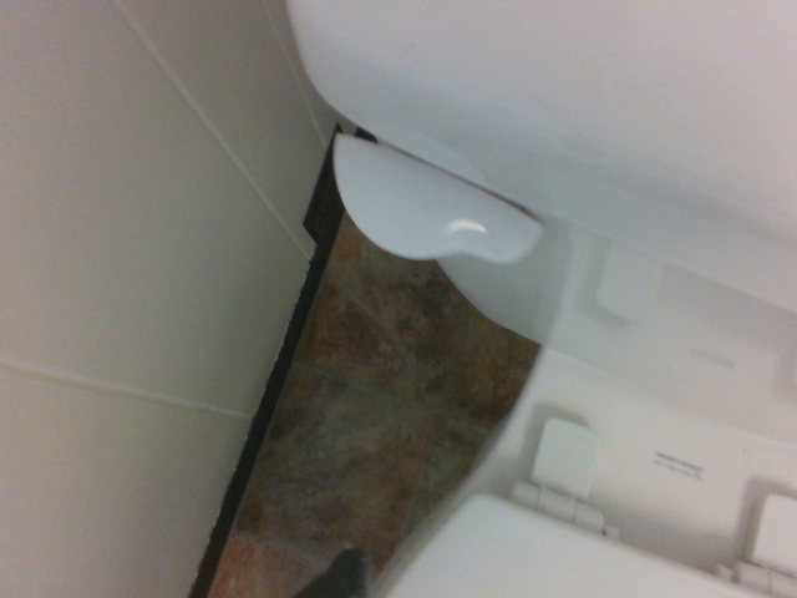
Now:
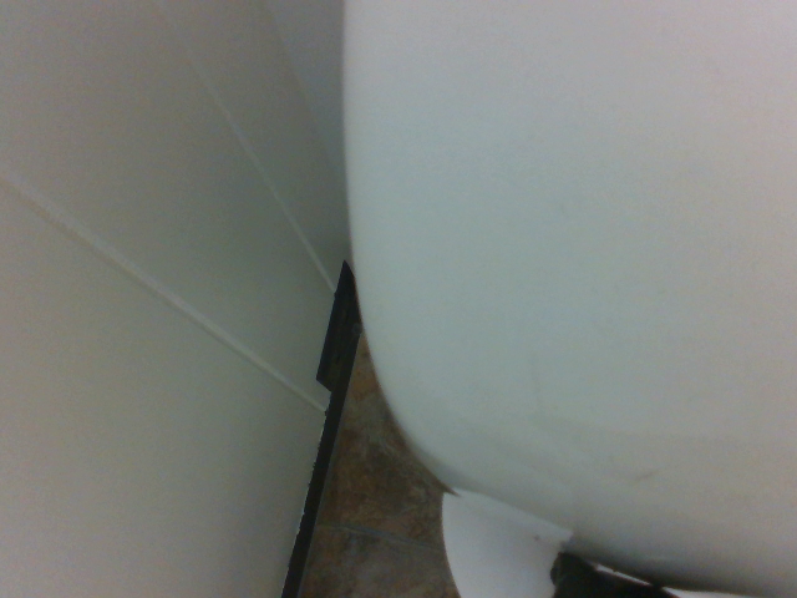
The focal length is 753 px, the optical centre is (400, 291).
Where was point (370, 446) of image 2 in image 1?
[348, 303]
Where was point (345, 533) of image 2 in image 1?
[318, 374]
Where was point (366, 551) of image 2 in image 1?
[335, 390]
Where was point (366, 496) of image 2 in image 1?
[340, 345]
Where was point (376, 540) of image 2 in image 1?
[344, 382]
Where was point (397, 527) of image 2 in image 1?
[364, 373]
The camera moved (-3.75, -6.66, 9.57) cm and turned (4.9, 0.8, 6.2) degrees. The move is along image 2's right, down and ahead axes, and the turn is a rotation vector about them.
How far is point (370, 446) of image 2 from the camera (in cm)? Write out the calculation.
Match in image 1: (348, 303)
Lens distortion: small
Corrected for the turn = (348, 303) rotated by (-4.9, -0.8, -6.2) degrees = (342, 374)
Parallax in y = 374 - 446 = -72 px
Pixels from centre = 374 - 291 = 83 px
Depth = (focal length * move down - pixels from centre * move ahead) / parallax = (753 * (-6.66) - 83 * 9.57) / (-72) = (-5014.98 - 794.31) / (-72) = -5809.29 / (-72) = 80.7 cm
